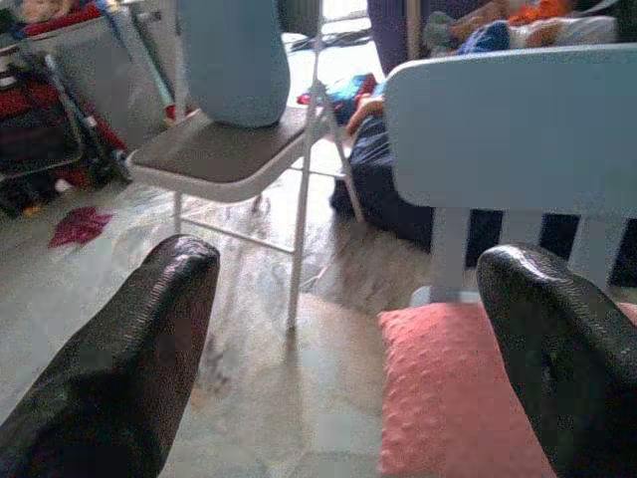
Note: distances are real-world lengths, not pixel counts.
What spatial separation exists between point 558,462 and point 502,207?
18.26 inches

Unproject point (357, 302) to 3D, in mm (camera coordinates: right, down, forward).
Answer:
(86, 150, 960)

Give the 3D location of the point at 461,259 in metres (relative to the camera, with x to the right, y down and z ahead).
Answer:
(0.188, 0.028, 0.547)

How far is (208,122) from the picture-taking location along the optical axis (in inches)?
36.47

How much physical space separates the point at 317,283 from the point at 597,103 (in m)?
0.721

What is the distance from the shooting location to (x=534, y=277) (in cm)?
7.9

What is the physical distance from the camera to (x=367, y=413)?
791mm

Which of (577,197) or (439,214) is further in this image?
(439,214)

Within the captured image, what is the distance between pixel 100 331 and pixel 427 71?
447 mm

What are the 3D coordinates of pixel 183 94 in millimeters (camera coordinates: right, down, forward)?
(-347, -363, 1021)

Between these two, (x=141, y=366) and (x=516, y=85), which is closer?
(x=141, y=366)

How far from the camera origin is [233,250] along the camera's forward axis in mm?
1144

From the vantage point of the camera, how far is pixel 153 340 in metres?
0.063

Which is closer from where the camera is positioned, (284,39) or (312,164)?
(284,39)

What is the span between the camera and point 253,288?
1038 millimetres

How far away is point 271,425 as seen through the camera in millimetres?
801

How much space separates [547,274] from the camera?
7.8 cm

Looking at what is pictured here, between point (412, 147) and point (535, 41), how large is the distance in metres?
0.792

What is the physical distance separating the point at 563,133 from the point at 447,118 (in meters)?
0.122

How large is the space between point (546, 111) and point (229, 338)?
77.9 cm

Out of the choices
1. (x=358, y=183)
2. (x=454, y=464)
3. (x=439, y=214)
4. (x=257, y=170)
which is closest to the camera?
(x=454, y=464)

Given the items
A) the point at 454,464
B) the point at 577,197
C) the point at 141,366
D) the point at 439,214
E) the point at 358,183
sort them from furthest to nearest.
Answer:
the point at 358,183 > the point at 439,214 > the point at 577,197 > the point at 454,464 > the point at 141,366

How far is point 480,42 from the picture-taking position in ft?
3.483
